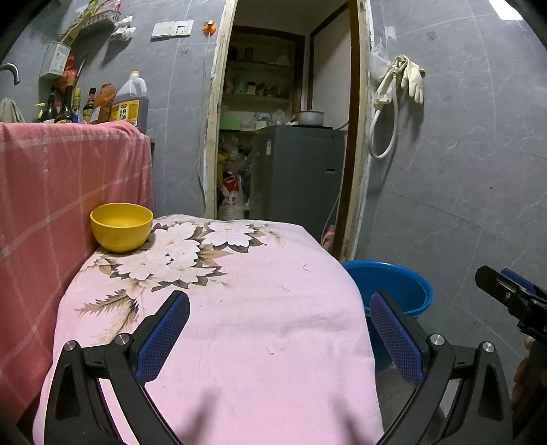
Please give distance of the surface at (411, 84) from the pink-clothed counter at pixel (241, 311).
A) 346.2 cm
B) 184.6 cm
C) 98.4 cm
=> C
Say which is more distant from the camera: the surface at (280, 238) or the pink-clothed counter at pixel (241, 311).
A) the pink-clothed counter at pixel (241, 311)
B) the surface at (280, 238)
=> B
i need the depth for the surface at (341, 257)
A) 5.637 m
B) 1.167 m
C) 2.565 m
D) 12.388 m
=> B
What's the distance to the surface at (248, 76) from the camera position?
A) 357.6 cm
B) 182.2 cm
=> B
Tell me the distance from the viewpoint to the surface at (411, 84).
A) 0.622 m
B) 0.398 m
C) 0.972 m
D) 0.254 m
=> A
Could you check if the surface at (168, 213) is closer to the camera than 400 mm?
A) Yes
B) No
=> B
